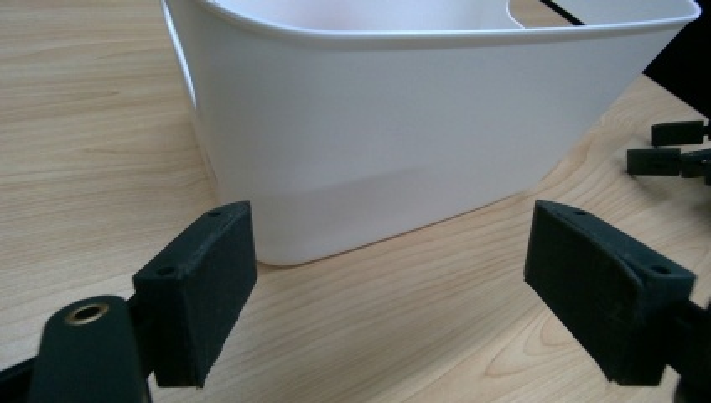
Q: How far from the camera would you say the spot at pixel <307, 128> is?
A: 0.121 m
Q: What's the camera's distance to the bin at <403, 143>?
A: 0.150 m
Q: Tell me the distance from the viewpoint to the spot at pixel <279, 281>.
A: 0.209 m
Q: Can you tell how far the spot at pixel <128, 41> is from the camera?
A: 0.315 m
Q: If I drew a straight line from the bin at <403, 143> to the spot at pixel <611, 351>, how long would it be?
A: 0.100 m
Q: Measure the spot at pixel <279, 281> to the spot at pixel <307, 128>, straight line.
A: 0.115 m
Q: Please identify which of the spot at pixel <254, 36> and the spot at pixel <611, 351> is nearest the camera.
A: The spot at pixel <611, 351>
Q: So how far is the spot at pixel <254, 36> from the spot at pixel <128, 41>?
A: 0.297 m
